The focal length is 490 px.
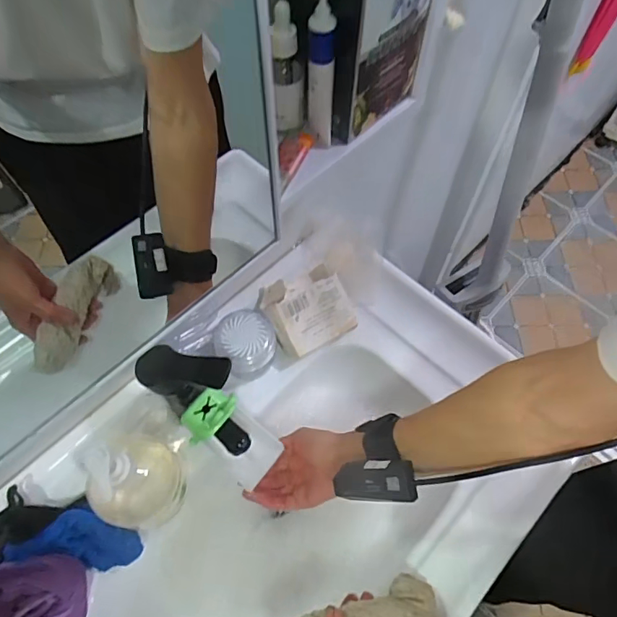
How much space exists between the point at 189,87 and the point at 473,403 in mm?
403

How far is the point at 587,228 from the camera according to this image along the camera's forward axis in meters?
1.668

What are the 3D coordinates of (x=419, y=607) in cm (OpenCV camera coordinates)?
(9.6, 26.0, 42.5)

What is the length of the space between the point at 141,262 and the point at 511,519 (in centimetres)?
47.3

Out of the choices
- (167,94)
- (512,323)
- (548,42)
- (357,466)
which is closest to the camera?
(357,466)

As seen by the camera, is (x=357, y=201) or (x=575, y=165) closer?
(x=357, y=201)

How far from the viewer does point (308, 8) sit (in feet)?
1.109

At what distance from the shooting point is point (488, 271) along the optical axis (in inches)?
35.23

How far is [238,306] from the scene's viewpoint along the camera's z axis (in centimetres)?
59.3

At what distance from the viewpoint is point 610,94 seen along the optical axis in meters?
1.702

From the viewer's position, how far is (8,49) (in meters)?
0.493

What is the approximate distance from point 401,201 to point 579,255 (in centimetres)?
87.3

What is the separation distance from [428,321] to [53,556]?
464mm

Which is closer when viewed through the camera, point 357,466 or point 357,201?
point 357,466

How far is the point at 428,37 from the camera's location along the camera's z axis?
1.278 feet

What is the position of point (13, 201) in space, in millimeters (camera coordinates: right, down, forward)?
(-333, -121, 550)

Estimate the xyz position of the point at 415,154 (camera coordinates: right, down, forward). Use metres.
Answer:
(0.202, -0.290, 0.918)

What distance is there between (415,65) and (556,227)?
1.468m

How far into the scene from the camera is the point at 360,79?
14.05 inches

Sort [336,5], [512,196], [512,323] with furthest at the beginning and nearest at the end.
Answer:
[512,323] > [512,196] > [336,5]

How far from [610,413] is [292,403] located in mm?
377

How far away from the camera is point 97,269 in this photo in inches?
23.78

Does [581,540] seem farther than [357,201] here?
No
